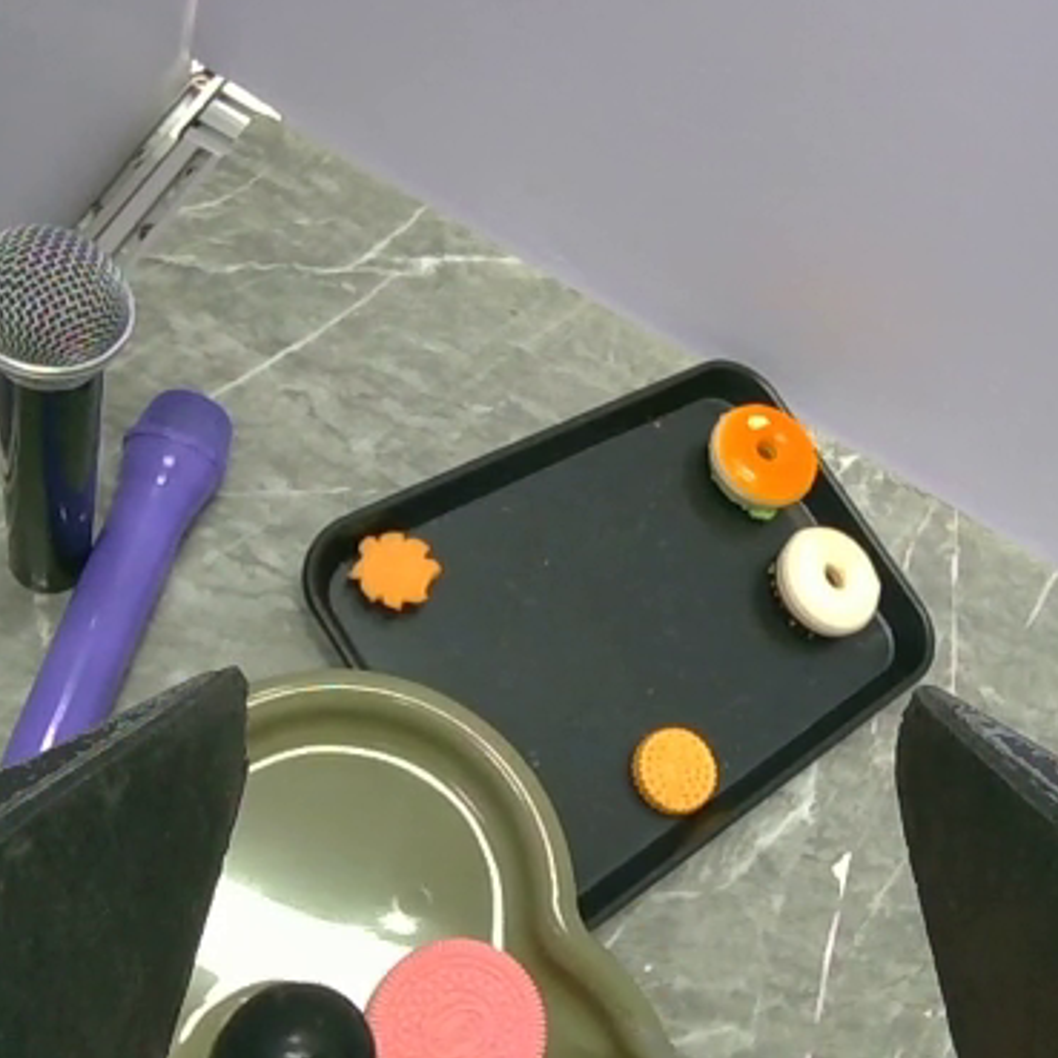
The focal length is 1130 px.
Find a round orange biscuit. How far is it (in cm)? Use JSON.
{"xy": [678, 769], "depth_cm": 60.9}
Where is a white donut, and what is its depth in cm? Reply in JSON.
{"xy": [830, 589], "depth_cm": 68.5}
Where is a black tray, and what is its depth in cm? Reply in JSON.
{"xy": [600, 612], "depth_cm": 64.3}
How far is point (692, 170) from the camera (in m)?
0.650
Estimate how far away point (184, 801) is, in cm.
12.8
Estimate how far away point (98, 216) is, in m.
0.636
